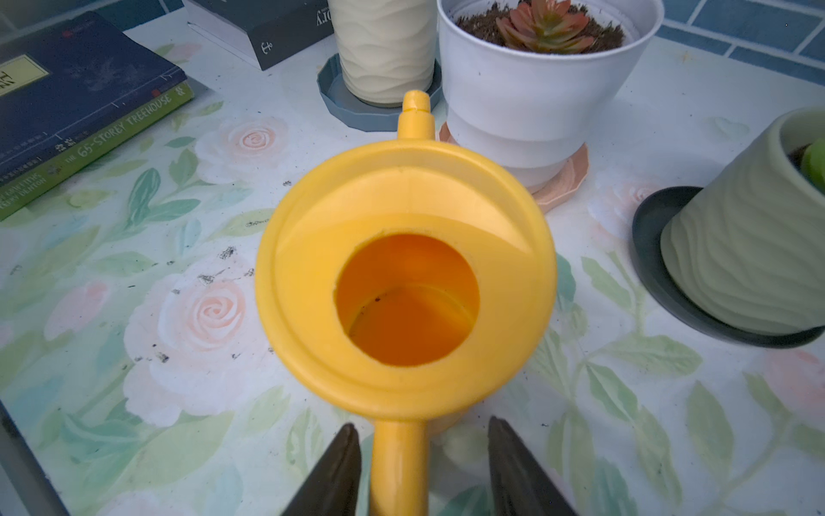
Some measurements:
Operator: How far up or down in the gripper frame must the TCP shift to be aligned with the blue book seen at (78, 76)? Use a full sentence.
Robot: In the wrist camera image, the vertical offset of the blue book seen at (78, 76) from the gripper's pointing line is 11.7cm up.
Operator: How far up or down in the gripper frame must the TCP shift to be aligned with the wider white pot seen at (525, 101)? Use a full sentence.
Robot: In the wrist camera image, the vertical offset of the wider white pot seen at (525, 101) from the gripper's pointing line is 9.3cm up.
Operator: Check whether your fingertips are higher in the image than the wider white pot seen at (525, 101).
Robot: No.
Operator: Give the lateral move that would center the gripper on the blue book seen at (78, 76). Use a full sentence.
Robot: The side offset from the fingertips to the blue book seen at (78, 76) works out to 32.6cm left.
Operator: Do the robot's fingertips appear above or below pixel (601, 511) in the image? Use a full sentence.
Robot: The robot's fingertips appear above pixel (601, 511) in the image.
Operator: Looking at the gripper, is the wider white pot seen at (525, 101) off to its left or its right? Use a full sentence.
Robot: With the gripper as reference, the wider white pot seen at (525, 101) sits to the right.
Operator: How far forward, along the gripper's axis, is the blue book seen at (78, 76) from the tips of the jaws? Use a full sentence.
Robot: The forward distance from the fingertips along the gripper's pointing direction to the blue book seen at (78, 76) is 25.9cm.
